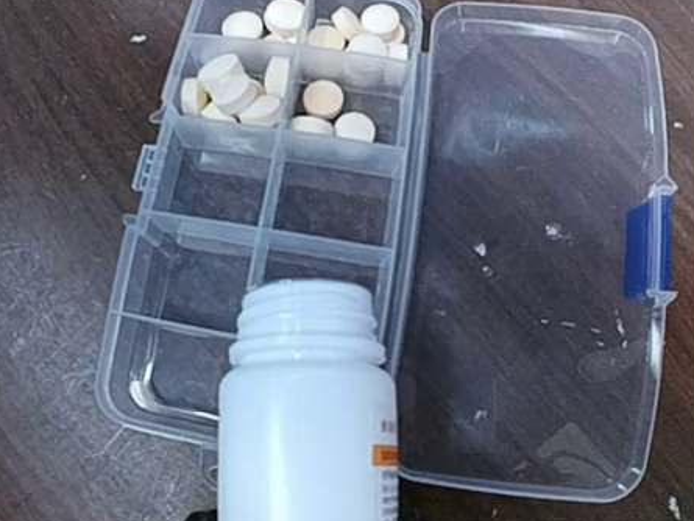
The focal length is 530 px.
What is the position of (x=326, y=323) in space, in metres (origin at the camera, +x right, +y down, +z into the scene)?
(-0.003, 0.011, 0.088)

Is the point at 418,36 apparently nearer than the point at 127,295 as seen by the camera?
No

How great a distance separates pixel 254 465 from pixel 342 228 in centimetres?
7.1

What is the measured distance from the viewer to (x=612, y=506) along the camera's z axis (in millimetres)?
131

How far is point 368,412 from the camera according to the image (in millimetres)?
84

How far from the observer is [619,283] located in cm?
14.2

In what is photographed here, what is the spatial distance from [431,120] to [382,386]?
0.084 metres

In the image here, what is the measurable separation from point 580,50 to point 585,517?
145mm

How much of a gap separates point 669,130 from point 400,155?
0.339 feet

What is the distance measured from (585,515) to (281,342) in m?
0.109

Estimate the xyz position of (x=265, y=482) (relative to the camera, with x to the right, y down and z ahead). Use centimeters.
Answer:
(-1.2, 3.5, 7.7)

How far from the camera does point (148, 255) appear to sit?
0.410 feet

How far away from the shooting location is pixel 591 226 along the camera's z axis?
0.145 m

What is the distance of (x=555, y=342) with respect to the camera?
5.42 inches

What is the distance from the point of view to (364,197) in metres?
0.134

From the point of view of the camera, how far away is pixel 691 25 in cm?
16.5

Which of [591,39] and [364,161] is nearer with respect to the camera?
[364,161]

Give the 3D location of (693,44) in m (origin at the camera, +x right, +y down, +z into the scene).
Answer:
(0.135, -0.081, 0.163)

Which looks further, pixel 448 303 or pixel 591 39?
pixel 591 39

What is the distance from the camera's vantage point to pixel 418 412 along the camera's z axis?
0.132 metres

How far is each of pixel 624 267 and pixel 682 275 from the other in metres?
0.029
